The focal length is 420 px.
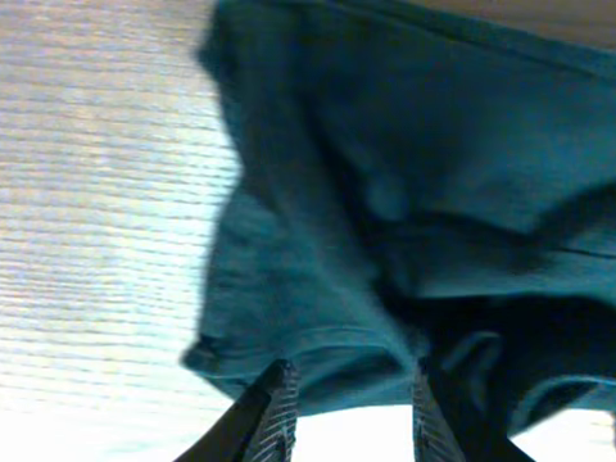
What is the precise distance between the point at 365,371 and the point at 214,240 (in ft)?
0.248

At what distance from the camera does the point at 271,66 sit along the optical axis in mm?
116

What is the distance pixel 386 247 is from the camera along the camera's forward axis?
135 mm

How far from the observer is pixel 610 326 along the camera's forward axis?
140mm

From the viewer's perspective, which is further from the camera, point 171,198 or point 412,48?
point 171,198

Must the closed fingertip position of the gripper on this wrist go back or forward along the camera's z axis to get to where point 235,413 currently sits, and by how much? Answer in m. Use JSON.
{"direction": "back", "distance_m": 0.026}

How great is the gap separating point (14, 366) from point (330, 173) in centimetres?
15.6

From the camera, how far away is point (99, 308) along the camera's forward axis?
163 millimetres

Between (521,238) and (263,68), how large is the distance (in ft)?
0.311

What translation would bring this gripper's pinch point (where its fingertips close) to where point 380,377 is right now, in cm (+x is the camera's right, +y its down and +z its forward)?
(2.0, 2.3, 6.5)

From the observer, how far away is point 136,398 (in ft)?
0.599

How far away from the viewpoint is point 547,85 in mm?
109

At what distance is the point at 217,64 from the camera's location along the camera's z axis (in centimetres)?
12.0

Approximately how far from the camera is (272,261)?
14.4cm

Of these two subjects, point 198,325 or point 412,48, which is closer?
point 412,48

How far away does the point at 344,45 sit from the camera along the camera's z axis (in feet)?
0.366

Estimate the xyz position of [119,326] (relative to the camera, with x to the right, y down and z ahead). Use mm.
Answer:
(-72, 37, 167)

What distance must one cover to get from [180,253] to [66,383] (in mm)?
86

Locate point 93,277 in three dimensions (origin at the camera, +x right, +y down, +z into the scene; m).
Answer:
(-0.077, 0.017, 0.158)

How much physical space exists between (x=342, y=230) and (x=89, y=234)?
87 millimetres

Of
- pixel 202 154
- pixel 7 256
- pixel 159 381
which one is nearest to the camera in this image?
pixel 202 154

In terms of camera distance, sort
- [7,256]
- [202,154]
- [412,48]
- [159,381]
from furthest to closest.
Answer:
[159,381] → [7,256] → [202,154] → [412,48]

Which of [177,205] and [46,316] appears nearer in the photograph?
[177,205]

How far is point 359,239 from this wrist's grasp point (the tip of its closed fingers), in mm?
51

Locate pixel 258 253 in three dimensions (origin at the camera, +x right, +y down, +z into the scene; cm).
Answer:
(-1.6, 0.8, 14.3)

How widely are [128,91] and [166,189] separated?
0.101ft

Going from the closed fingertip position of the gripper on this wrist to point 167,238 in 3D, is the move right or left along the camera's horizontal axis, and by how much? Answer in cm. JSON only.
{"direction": "left", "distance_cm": 5.5}
